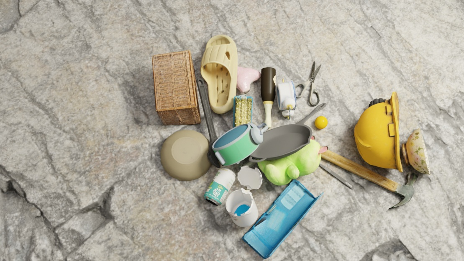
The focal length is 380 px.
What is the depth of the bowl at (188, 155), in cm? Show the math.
Edges: (185, 129), (185, 181)
Real size: about 14.7 cm
Apparent size = 181 - 129 = 52 px
Distance = focal length * real size / apparent size = 380 * 14.7 / 52 = 107.4 cm
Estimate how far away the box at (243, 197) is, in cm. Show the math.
Edges: (247, 165), (240, 227)
Real size: about 16.5 cm
Apparent size = sqrt((247 - 240)^2 + (227 - 165)^2) = 62 px
Distance = focal length * real size / apparent size = 380 * 16.5 / 62 = 101.1 cm
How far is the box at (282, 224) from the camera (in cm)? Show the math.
Edges: (307, 189), (253, 249)
Real size: about 22.0 cm
Apparent size = sqrt((307 - 253)^2 + (249 - 189)^2) = 81 px
Distance = focal length * real size / apparent size = 380 * 22.0 / 81 = 103.2 cm
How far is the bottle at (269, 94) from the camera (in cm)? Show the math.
Edges: (269, 67), (268, 128)
Real size: about 18.7 cm
Apparent size = sqrt((269 - 268)^2 + (128 - 67)^2) = 61 px
Distance = focal length * real size / apparent size = 380 * 18.7 / 61 = 116.5 cm
